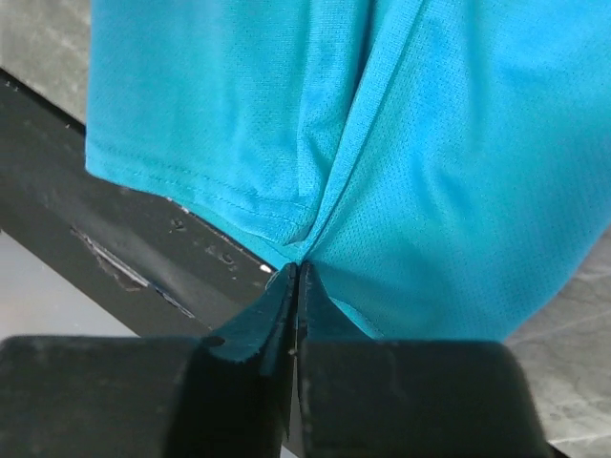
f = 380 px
What's the camera's distance to the spot at (421,149)? Use metres. Round it.
=> 0.12
How far away from the viewer does the spot at (157,205) sit? Use metres. Round it.
=> 0.20
How far off is the spot at (276,118) from whoever took this picture? Use metres. Round it.
=> 0.14
distance the spot at (29,132) and the spot at (157,205)
Use metres. Round it.
=> 0.10
How far from the camera would you say the spot at (29,132) is? Use metres. Round it.
=> 0.22
The spot at (535,390) — depth? Use metres. Round it.
=> 0.15
